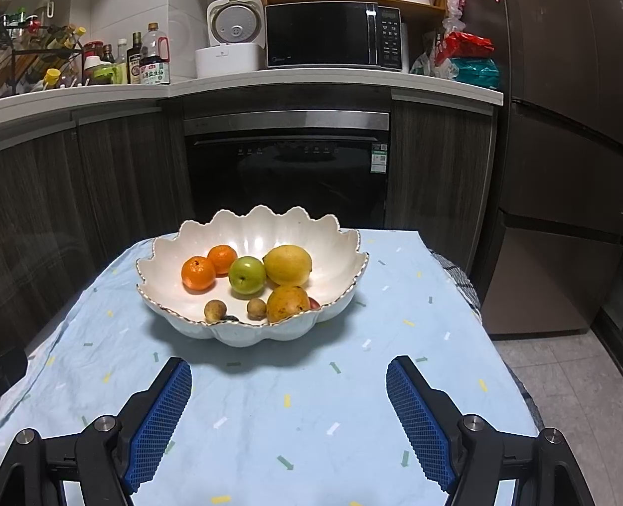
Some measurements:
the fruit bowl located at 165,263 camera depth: 38.6 centimeters
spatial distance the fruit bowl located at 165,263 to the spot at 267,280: 14.4 centimeters
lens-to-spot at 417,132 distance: 78.1 centimeters
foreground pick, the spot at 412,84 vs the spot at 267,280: The spot at 267,280
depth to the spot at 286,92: 75.2 centimeters
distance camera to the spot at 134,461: 5.4 centimeters
